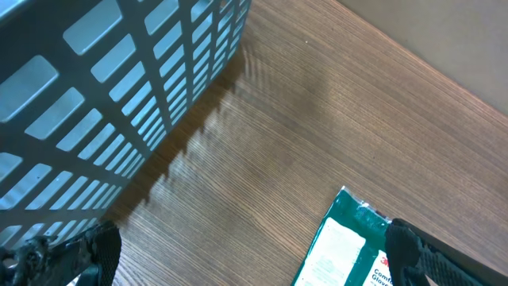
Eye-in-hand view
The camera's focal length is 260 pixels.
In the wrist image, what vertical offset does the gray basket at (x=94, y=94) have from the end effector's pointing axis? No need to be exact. 4 centimeters up
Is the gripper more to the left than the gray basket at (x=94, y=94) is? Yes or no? No
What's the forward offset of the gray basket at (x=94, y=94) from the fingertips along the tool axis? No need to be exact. 5 centimeters
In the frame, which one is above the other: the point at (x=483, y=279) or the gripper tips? The gripper tips
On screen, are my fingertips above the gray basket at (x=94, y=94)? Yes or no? No
